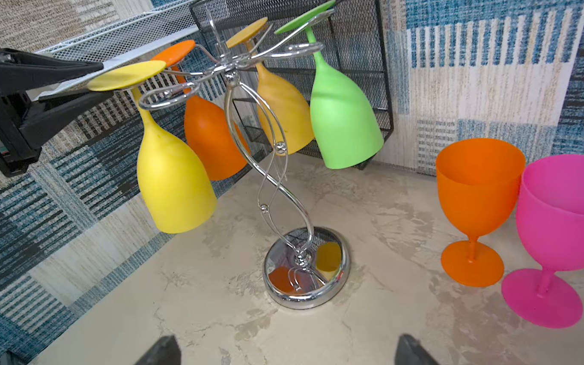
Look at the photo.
Input: Depth reading at the spot at column 298, row 347?
Output: approximately 39.3 cm
Input: What's the depth to the spot at column 305, row 317?
Output: approximately 42.2 cm
Input: Tell me the distance between the camera and the spot at column 394, row 29.
Output: approximately 50.3 cm
Input: What depth does the camera see the spot at column 324, row 339 at?
Output: approximately 39.1 cm
Input: How far back from the lens is the spot at column 506, row 333?
Output: approximately 34.0 cm
Input: Is the spot at column 281, row 97 out past 30 cm from the camera? (Y/N)
Output: Y
Input: Find the distance between the spot at column 146, row 164 and the camera.
Output: approximately 32.2 cm
